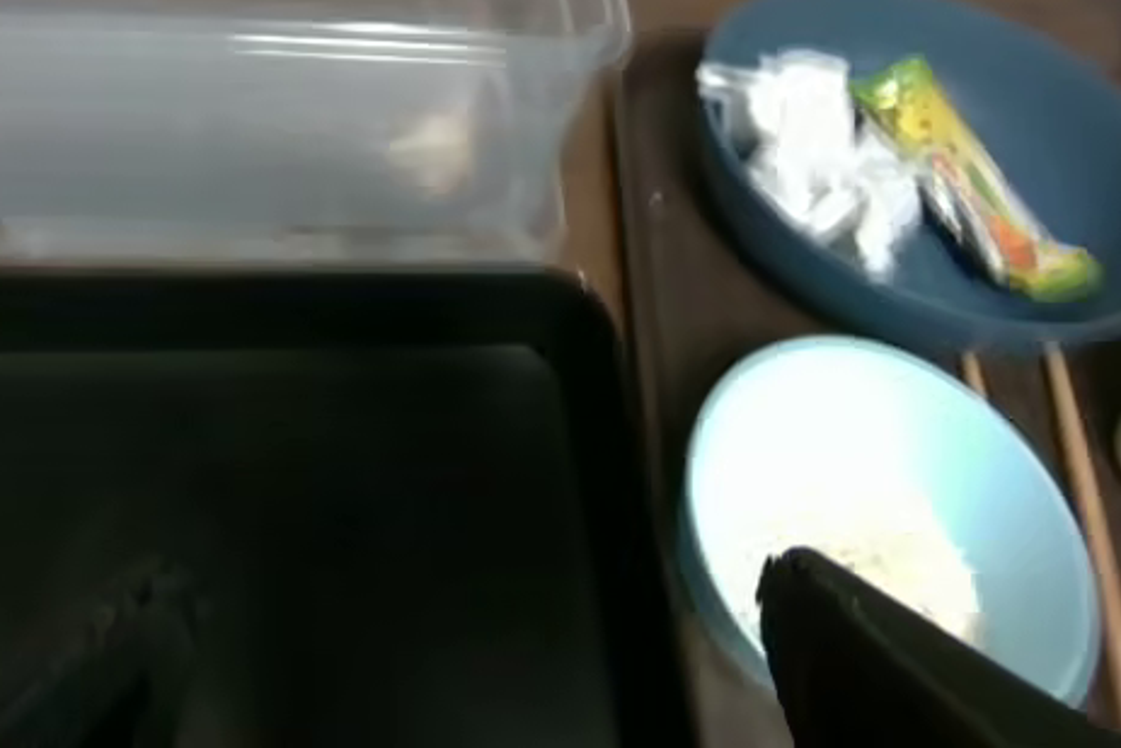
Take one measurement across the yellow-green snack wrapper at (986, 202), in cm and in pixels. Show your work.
True span ≈ 13.2 cm
Opposite edges: (877, 75), (1067, 298)
Apparent span = √((1067 − 877)² + (298 − 75)²) = 293 px
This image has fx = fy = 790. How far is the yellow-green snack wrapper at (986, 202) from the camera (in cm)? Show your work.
Depth = focal length × true span / apparent span = 790 × 13.2 / 293 = 35.6 cm
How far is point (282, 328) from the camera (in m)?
0.276
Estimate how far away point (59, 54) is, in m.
0.222
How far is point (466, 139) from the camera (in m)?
0.276
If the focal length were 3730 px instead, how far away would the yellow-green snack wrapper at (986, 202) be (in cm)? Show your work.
Depth = focal length × true span / apparent span = 3730 × 13.2 / 293 = 168.0 cm
